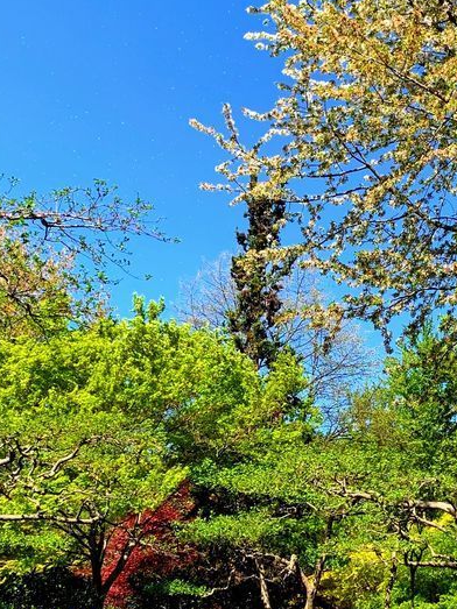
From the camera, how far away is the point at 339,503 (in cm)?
1694

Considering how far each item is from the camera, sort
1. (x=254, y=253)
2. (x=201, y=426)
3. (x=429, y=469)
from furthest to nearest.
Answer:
(x=201, y=426)
(x=429, y=469)
(x=254, y=253)

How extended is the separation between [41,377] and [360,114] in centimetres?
1096

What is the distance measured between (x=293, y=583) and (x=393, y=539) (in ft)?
23.8

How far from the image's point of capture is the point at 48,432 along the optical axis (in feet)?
39.9

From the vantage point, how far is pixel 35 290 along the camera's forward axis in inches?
396

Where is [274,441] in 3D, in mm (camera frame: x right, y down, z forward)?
(1245, 3614, 20317)

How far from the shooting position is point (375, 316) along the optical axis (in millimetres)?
10444

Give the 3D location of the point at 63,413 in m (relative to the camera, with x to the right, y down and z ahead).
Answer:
(-3.17, 2.19, 15.84)

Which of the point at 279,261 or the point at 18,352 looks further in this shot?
the point at 18,352

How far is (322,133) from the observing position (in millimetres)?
10432

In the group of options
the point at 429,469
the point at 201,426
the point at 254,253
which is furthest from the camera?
the point at 201,426

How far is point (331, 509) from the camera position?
17.2m

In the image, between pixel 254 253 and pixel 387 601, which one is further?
pixel 387 601

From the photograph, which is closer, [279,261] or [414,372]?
[279,261]

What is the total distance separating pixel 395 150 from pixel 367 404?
1935 cm

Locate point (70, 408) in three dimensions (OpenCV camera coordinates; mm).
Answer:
(-3238, 2216, 16902)

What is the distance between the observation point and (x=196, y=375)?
19.1 meters

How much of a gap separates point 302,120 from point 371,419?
17.4 m

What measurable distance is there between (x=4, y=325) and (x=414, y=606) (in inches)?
509

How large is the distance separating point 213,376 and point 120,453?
425cm

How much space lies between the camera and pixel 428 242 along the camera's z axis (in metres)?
10.3

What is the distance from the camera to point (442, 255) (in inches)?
402
